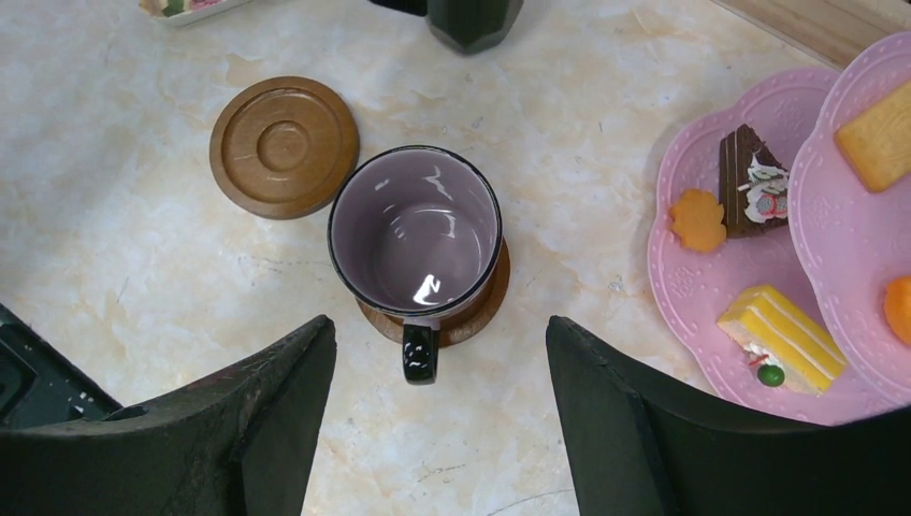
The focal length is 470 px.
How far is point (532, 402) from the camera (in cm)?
30.7
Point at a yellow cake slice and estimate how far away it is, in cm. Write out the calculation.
Position in the image: (772, 330)
Endpoints: (765, 364), (805, 315)
Size in pixels = sqrt((805 - 765)**2 + (364 - 315)**2) = 63 px
Real size ~ 3.9 cm
Depth = focal length * real size / size in pixels = 470 * 3.9 / 63 = 29.1 cm
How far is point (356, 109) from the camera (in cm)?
35.2
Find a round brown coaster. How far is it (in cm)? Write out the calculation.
Position in the image: (286, 140)
Endpoints: (240, 206), (326, 87)
Size in pixels = sqrt((326 - 240)**2 + (206 - 87)**2) = 147 px
Real size ~ 10.8 cm
Depth = focal length * real size / size in pixels = 470 * 10.8 / 147 = 34.5 cm
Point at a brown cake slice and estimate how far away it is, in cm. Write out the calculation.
Position in the image: (754, 174)
Endpoints: (753, 129), (753, 235)
Size in pixels = 235 - 129 = 106 px
Real size ~ 6.9 cm
Depth = focal length * real size / size in pixels = 470 * 6.9 / 106 = 30.6 cm
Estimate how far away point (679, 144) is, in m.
0.32
